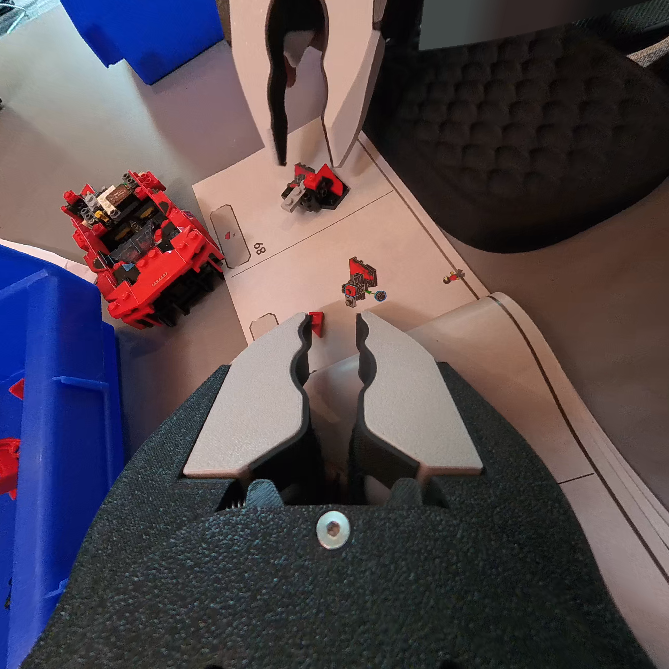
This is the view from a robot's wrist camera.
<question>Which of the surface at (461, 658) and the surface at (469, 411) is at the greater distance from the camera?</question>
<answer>the surface at (469, 411)</answer>
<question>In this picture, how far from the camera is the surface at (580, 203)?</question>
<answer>13.0 centimeters</answer>
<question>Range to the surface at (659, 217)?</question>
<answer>13.6 centimeters</answer>
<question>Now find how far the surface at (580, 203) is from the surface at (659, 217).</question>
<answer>4.4 centimeters</answer>
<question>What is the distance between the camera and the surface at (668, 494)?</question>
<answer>10.5 centimeters</answer>
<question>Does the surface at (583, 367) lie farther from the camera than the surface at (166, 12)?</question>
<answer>no</answer>
